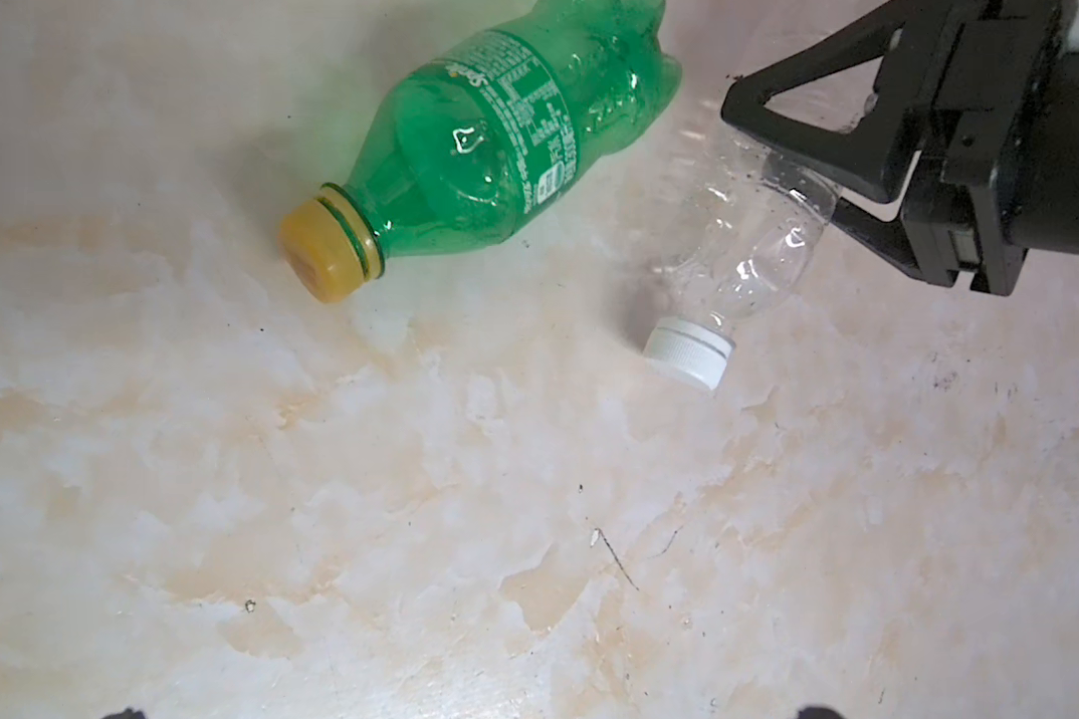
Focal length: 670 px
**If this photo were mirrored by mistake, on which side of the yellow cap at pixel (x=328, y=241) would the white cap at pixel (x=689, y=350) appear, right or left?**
Left

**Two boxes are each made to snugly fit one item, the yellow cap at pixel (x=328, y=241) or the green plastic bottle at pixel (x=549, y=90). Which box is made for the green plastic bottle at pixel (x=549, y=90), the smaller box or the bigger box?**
The bigger box

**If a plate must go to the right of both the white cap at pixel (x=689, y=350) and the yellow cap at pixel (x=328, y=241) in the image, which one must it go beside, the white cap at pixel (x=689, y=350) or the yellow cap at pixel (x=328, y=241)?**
The white cap

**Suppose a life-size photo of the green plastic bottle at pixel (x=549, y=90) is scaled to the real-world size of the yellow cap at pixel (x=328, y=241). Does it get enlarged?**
No

